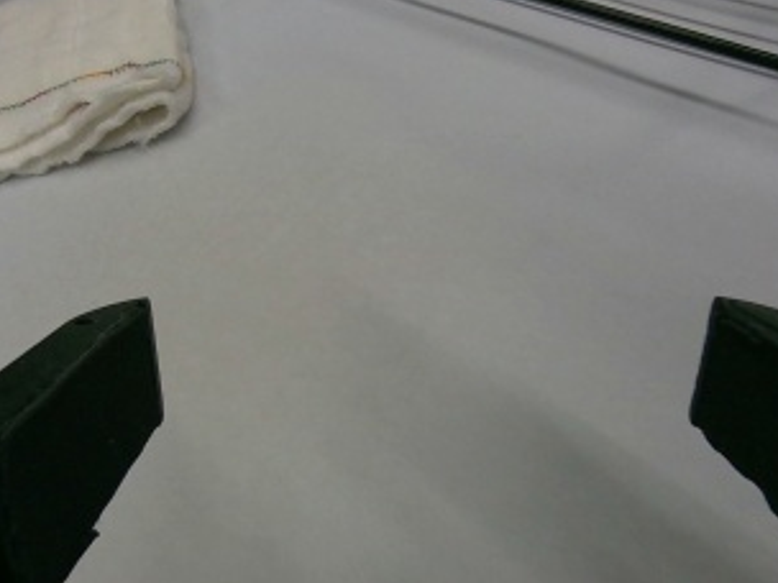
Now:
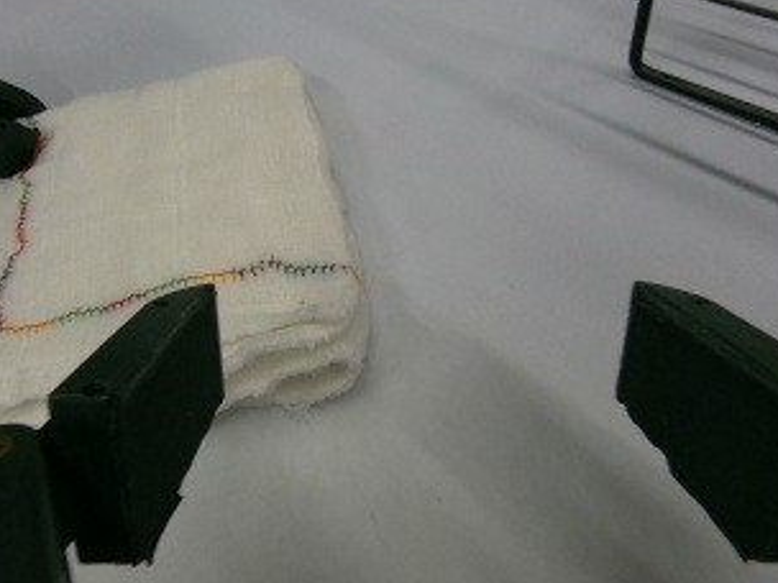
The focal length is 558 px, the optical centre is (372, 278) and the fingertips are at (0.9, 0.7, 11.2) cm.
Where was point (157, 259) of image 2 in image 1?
[57, 73]
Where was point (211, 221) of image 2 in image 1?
[94, 50]
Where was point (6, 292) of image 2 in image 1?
out of view
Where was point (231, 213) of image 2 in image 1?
[108, 44]
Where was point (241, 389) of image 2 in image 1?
[103, 126]
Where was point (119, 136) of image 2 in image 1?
[37, 14]
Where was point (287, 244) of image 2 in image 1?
[140, 53]
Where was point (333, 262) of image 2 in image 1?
[166, 57]
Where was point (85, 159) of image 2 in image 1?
[13, 31]
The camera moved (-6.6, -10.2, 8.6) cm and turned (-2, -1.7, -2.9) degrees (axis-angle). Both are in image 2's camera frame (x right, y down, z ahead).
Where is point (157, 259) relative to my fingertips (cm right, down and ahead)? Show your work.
In image 1: (57, 73)
Lens distortion: small
Without the rotation = (57, 73) rotated by (2, 1.7, 2.9) degrees = (85, 39)
Parallax in y = 39 − 259 = -220 px
Pixels from centre = 39 − 278 = -239 px
Depth = (focal length × move down − pixels from centre × move ahead) / parallax = (558 × (-10.2) − (-239) × 8.6) / (-220) = (-5691.6 − (-2055.4)) / (-220) = -3636.2 / (-220) = 16.5 cm
Right of the camera = (x − centre x) × depth / focal length = (157 − 372) × 16.5 / 558 = -6.4 cm
Down from the camera = (y − centre y) × depth / focal length = (259 − 278) × 16.5 / 558 = -0.6 cm
Offset = (right, down, depth) − fingertips = (-6.4, -0.6, 16.5) − (0.9, 0.7, 11.2) = (-7.3, -1.3, 5.3) cm
If I closed now, would that point be between the fingertips? no
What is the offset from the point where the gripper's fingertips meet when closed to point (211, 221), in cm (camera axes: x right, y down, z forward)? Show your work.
In image 1: (94, 50)
Lens distortion: small
Without the rotation = (94, 50) rotated by (2, 1.7, 2.9) degrees = (123, 17)
Parallax in y = 17 − 221 = -204 px
Pixels from centre = 17 − 278 = -261 px
Depth = (focal length × move down − pixels from centre × move ahead) / parallax = (558 × (-10.2) − (-261) × 8.6) / (-204) = (-5691.6 − (-2244.6)) / (-204) = -3447 / (-204) = 16.9 cm
Right of the camera = (x − centre x) × depth / focal length = (211 − 372) × 16.9 / 558 = -4.9 cm
Down from the camera = (y − centre y) × depth / focal length = (221 − 278) × 16.9 / 558 = -1.7 cm
Offset = (right, down, depth) − fingertips = (-4.9, -1.7, 16.9) − (0.9, 0.7, 11.2) = (-5.8, -2.4, 5.7) cm
If I closed now, would that point be between the fingertips? no
